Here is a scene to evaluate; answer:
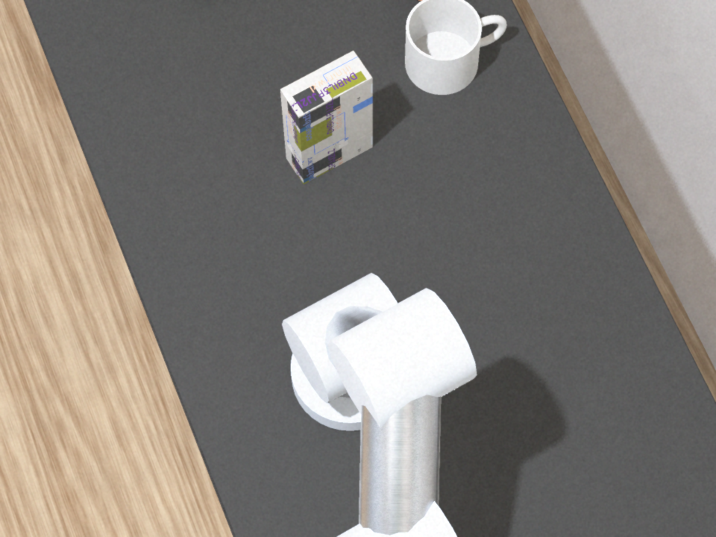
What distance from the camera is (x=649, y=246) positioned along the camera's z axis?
10.605 feet

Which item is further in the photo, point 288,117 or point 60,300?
point 60,300

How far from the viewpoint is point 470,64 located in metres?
2.361

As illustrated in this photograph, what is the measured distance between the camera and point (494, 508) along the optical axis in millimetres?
2192

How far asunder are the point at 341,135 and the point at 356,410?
326 mm

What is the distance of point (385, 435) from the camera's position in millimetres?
1920

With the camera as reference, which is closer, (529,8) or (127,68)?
(127,68)

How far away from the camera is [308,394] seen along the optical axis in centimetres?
221.0

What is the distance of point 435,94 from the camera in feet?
7.879

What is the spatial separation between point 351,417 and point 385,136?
0.372 meters

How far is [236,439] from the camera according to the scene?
2.226 meters

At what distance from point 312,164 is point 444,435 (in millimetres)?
355

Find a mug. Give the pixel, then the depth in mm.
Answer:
(446, 44), 2425 mm

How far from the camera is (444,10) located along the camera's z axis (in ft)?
7.833

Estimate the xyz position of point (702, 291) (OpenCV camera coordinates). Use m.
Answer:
(0.532, 0.035, 3.068)

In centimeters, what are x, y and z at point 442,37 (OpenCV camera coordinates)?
(10.4, -28.2, 242.9)

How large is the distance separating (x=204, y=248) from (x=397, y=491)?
516mm

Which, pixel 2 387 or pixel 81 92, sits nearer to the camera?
pixel 81 92
